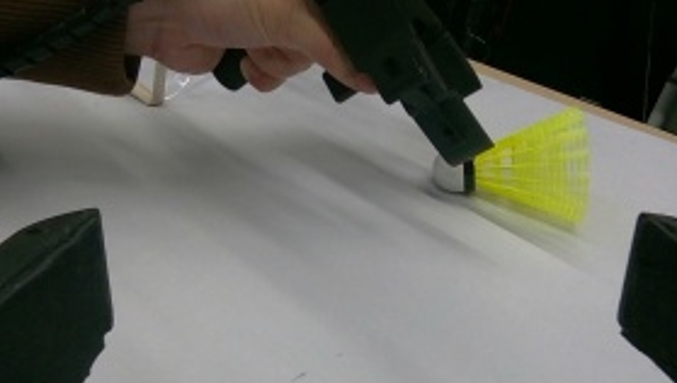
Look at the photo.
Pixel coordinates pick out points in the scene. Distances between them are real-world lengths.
> What's the as-the-crow-flies distance from pixel <224, 284> to pixel <44, 161>?
5.4 in
> distance camera pixel <224, 149>
12.6 in
> Who is nearer to the camera, pixel <382, 110> or pixel <331, 161>?
pixel <331, 161>
> Depth estimate for pixel <44, 161>, please.
11.0 in
